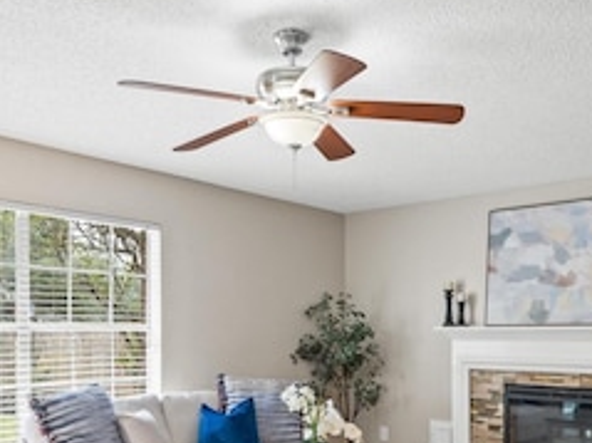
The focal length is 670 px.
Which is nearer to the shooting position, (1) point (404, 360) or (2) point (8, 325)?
(2) point (8, 325)

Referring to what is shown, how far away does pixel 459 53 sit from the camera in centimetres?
296

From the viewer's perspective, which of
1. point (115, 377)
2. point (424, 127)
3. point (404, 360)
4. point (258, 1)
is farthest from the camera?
point (404, 360)

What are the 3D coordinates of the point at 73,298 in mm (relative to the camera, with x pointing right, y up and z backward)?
(-1484, -555, -4668)

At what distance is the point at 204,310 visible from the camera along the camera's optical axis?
17.5 feet

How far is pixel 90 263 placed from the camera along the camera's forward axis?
4.79 metres

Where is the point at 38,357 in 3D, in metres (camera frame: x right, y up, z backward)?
(-1.64, -0.91, -4.41)

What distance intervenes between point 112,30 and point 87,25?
9 centimetres

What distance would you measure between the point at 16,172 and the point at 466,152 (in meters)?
2.84

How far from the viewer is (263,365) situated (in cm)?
571

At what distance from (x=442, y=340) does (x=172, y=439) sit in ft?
8.46

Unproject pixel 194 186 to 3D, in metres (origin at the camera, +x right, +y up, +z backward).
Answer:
(-0.76, 0.22, -5.40)

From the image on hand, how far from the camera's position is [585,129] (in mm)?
3954

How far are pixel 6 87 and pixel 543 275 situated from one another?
12.5ft

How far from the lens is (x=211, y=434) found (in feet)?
14.3

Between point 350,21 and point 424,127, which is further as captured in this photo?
point 424,127

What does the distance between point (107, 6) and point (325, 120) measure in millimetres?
881

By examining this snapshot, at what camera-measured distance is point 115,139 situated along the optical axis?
171 inches

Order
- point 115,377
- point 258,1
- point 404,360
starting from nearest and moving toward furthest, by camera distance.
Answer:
point 258,1
point 115,377
point 404,360

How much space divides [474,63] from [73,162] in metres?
2.80

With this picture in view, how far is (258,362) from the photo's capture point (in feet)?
18.6

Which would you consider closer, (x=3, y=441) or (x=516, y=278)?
(x=3, y=441)

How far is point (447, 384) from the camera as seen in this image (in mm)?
5688
